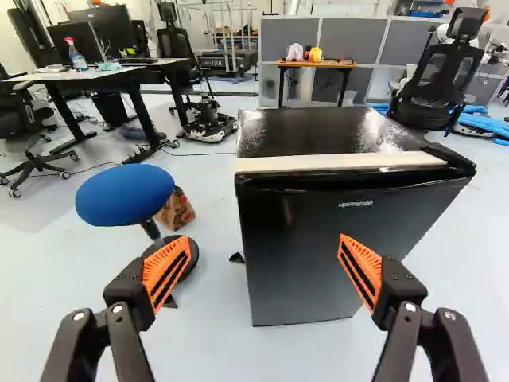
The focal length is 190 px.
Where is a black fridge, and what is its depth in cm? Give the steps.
Location: (334, 231)
Edge pixels: (238, 219), (448, 204)
Apparent span = √((448 - 238)² + (219 - 204)²) = 211 px
Physical span ≈ 44.9 cm
Distance from the camera = focal length · physical span / apparent span = 190 · 44.9 / 211 = 40.4 cm
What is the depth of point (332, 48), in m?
2.545
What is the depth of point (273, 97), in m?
3.190
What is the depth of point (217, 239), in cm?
116.5
